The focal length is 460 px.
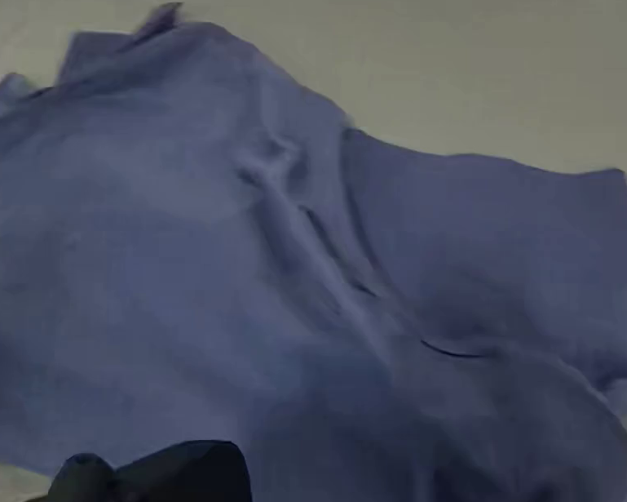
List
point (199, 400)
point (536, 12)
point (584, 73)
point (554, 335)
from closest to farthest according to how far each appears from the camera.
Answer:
point (554, 335) < point (199, 400) < point (584, 73) < point (536, 12)

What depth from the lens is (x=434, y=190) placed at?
0.835ft

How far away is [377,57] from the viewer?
36.4 cm

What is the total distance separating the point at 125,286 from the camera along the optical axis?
27.2 centimetres

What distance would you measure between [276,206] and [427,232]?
3.57 inches

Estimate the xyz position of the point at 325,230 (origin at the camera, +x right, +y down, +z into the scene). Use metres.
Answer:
(0.007, -0.011, 0.263)

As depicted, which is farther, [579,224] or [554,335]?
[579,224]

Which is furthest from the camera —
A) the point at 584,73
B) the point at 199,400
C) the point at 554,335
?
the point at 584,73

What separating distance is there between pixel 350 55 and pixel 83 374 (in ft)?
1.009

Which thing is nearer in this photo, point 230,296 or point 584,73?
point 230,296

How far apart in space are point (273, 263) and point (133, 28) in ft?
1.389

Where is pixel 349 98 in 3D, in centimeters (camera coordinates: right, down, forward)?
(2.3, -11.2, 33.4)

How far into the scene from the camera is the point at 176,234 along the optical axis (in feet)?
0.939

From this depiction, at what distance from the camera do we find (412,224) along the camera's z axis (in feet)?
0.792

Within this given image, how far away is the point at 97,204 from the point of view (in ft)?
1.047

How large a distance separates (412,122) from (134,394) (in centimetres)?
23.9

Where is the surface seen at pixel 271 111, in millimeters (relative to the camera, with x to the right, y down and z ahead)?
(-34, -100, 334)

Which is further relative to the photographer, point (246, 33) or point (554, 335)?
point (246, 33)

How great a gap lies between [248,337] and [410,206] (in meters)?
0.110

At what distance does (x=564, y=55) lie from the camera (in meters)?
0.330

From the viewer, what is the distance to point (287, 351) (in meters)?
0.227

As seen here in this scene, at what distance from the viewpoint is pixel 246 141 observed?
32.0 cm

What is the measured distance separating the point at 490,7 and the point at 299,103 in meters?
0.234
